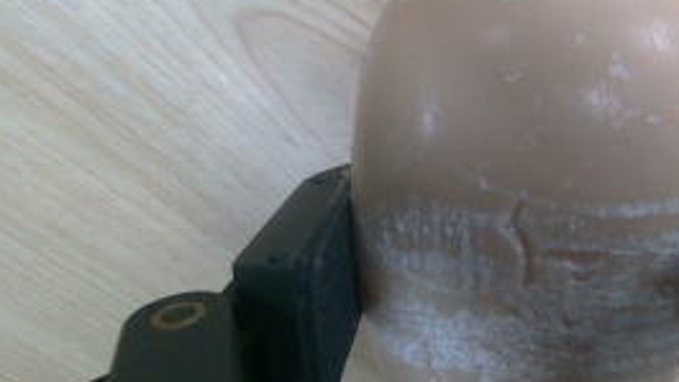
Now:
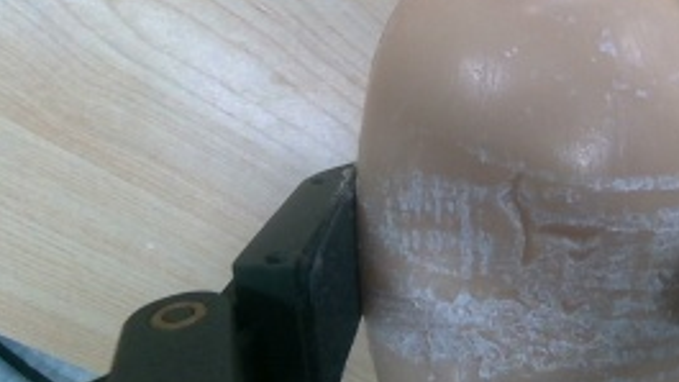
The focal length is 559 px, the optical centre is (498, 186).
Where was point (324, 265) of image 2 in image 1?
on the gripper
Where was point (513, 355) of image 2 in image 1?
moved
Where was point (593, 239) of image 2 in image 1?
moved
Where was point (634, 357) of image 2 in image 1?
moved
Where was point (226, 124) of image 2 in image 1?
hidden
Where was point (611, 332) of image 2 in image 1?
moved
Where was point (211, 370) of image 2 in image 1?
on the gripper
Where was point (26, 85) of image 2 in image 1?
hidden
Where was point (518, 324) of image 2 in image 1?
moved
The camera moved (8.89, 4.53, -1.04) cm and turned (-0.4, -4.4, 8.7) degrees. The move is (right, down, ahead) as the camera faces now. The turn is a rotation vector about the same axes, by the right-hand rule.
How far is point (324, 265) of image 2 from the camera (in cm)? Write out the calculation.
Match in image 1: it moves with the camera, so can't triangulate
Estimated depth ≈ 7.3 cm
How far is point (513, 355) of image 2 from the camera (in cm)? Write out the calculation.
Match in image 1: it moved, so can't triangulate
Estimated depth ≈ 8.0 cm
